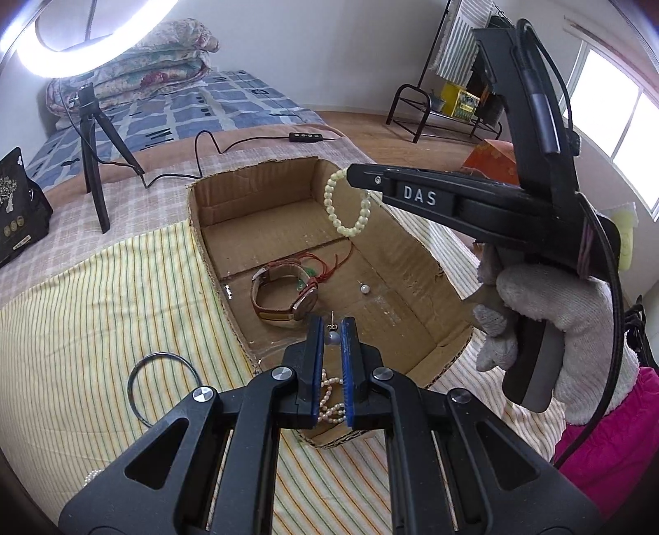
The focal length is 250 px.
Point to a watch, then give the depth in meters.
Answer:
[285,297], 0.231 meters

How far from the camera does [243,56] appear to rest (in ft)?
3.468

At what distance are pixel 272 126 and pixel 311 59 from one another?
1.276m

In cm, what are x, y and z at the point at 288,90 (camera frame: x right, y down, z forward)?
(-28.0, -111.6, 139.2)

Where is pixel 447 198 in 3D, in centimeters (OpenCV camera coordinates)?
(4.3, -2.2, 8.5)

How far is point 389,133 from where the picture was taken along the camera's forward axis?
158.0cm

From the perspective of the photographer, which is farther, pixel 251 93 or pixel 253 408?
pixel 251 93

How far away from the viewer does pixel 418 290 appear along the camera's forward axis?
0.783 feet

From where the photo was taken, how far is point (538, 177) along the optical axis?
2.66 inches

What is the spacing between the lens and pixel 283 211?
301mm

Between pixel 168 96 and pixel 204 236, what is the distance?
848mm

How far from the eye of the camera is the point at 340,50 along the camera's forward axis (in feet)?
4.219

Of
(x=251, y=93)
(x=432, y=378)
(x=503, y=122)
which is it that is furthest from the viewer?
(x=503, y=122)

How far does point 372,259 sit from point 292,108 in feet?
2.027

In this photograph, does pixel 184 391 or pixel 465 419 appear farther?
pixel 184 391

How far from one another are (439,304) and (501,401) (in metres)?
0.142

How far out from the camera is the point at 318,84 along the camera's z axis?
4.769 feet

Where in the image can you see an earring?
(333, 338)

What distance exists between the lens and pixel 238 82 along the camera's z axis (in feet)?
2.816
